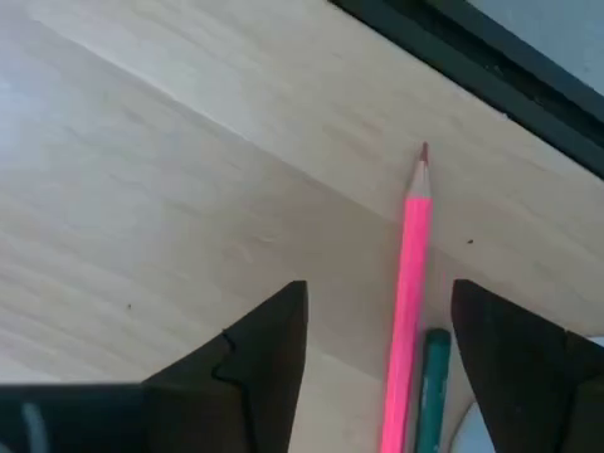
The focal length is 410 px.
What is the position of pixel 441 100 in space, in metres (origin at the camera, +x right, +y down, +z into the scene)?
(0.041, -0.037, 0.116)

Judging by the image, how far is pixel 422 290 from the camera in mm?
126

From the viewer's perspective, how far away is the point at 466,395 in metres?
0.132

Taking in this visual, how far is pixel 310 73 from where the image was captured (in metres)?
0.116

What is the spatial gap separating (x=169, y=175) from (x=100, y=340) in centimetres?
5.6

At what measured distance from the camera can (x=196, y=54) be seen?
0.117 metres

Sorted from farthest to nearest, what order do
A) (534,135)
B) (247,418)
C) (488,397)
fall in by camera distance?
1. (534,135)
2. (488,397)
3. (247,418)

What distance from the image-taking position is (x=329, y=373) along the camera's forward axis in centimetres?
13.2

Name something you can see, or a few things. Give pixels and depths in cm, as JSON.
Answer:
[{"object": "pink pencil", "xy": [413, 302], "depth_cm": 12.5}, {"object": "green stick", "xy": [430, 384], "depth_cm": 12.8}]

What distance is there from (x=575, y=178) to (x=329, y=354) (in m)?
0.096

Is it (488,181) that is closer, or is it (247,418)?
(247,418)

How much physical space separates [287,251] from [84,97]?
71mm

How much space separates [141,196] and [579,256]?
0.138 m

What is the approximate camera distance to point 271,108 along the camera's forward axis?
0.389ft

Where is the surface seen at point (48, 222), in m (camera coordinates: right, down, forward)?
(-0.073, -0.001, 0.126)

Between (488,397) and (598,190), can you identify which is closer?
(488,397)

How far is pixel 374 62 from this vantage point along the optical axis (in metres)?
0.115

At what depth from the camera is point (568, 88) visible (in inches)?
4.44
